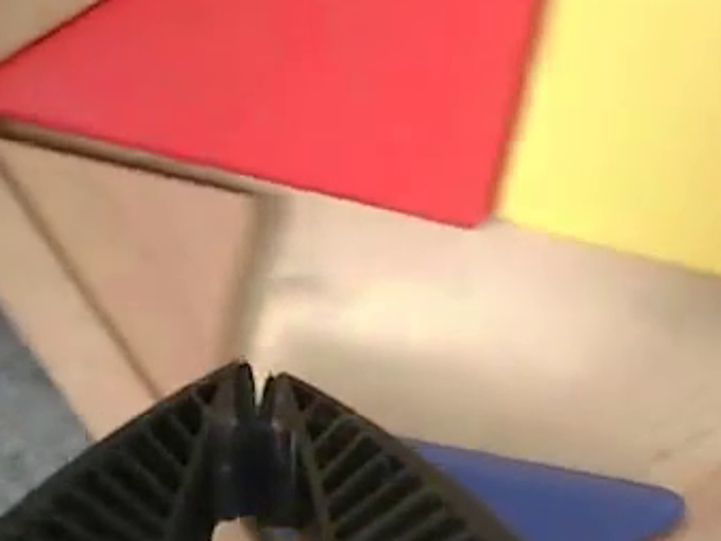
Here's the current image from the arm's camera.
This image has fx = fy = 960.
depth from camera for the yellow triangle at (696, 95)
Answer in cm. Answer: 12.7 centimeters
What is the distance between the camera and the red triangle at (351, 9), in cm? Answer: 11.9 centimeters
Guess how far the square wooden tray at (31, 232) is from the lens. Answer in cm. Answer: 12.1 centimeters
